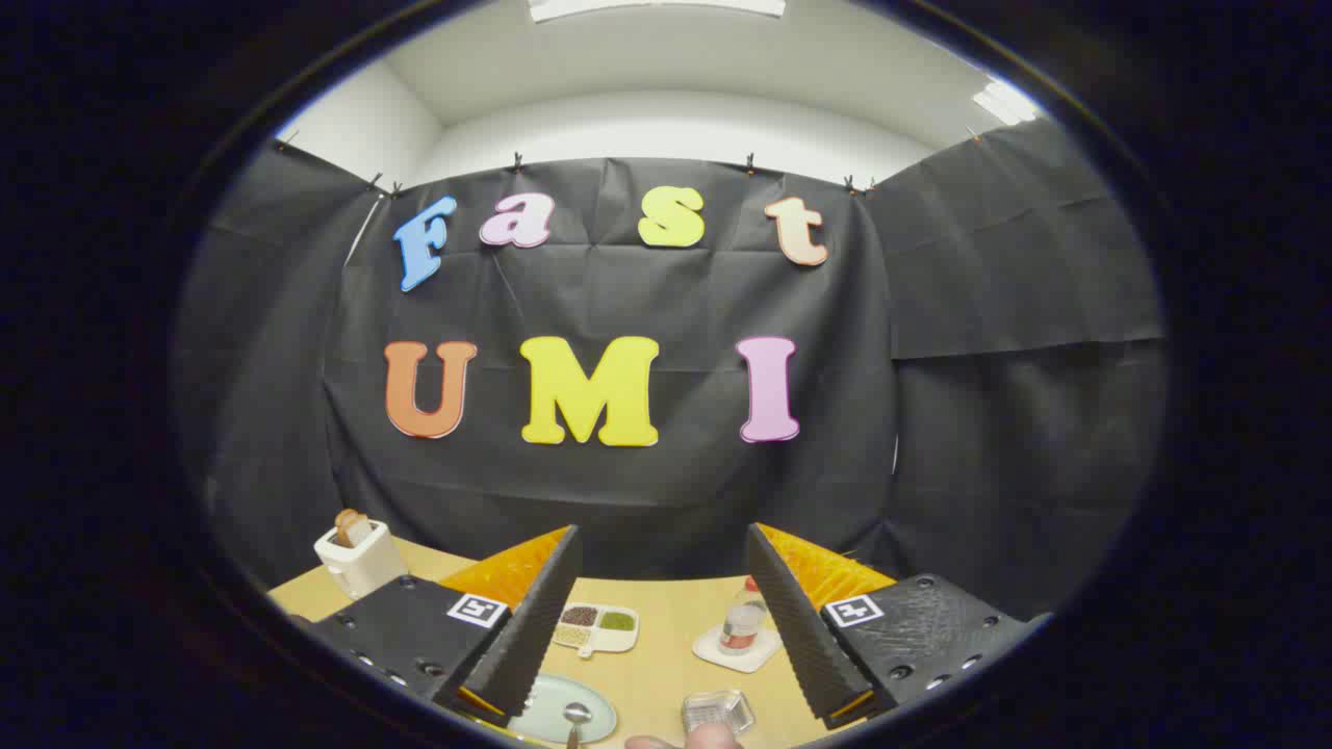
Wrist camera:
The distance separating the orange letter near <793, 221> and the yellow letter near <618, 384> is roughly 77.3 centimeters.
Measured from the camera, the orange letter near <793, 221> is 88.6 centimeters away.
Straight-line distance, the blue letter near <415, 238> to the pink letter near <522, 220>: 39.0 centimeters.
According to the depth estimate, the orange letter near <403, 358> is 68.3 centimeters from the camera.
